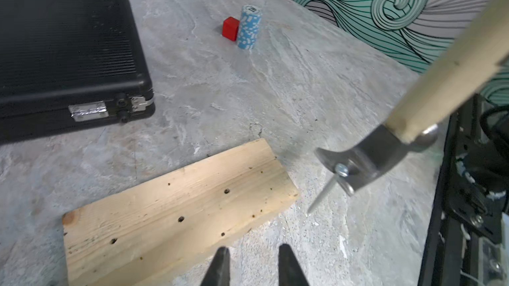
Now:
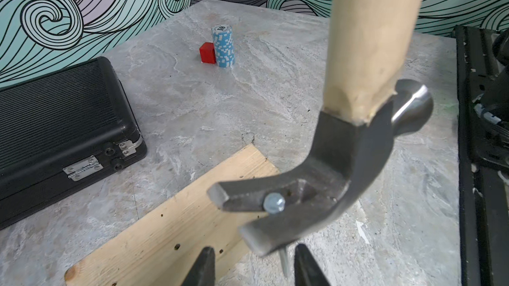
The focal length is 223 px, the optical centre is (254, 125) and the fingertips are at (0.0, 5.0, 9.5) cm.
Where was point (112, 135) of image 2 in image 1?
[128, 87]
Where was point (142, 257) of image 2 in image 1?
[145, 220]
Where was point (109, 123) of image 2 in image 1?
[127, 73]
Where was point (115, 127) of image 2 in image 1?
[133, 79]
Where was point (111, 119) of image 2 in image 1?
[129, 70]
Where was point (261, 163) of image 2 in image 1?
[270, 160]
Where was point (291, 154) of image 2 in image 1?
[293, 157]
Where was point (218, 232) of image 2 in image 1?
[222, 215]
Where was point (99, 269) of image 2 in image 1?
[100, 221]
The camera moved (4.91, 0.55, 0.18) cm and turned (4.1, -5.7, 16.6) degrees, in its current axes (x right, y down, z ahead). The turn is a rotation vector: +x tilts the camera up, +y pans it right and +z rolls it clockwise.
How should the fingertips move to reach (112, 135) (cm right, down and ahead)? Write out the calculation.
Match in image 1: (128, 87)
Lens distortion: small
Corrected for the turn = (128, 87) rotated by (-4.1, 5.7, -16.6) degrees = (153, 137)
Parallax in x = 153 - 112 = 41 px
Pixels from centre = 153 - 254 = -101 px
Depth = (focal length * move right - pixels from centre * move ahead) / parallax = (223 * 4.91 - (-101) * 0.18) / 41 = (1094.93 - (-18.18)) / 41 = 1113.11 / 41 = 27.1 cm
Right of the camera = (x - centre x) * depth / focal length = (112 - 254) * 27.1 / 223 = -17.3 cm
Down from the camera = (y - centre y) * depth / focal length = (135 - 125) * 27.1 / 223 = 1.2 cm
From the fingertips = (right, down, depth) - fingertips = (-17.3, 1.2, 27.1) - (0.0, 5.0, 9.5) = (-17.3, -3.8, 17.6) cm
Between the fingers? no
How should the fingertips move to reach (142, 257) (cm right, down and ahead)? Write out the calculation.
Match in image 1: (145, 220)
Lens distortion: small
Corrected for the turn = (145, 220) rotated by (-4.1, 5.7, -16.6) degrees = (201, 260)
Parallax in x = 201 - 142 = 59 px
Pixels from centre = 201 - 254 = -53 px
Depth = (focal length * move right - pixels from centre * move ahead) / parallax = (223 * 4.91 - (-53) * 0.18) / 59 = (1094.93 - (-9.54)) / 59 = 1104.47 / 59 = 18.7 cm
Right of the camera ≈ -9.3 cm
Down from the camera ≈ 10.4 cm
From the fingertips = (right, down, depth) - fingertips = (-9.3, 10.4, 18.7) - (0.0, 5.0, 9.5) = (-9.3, 5.4, 9.2) cm
Between the fingers? no
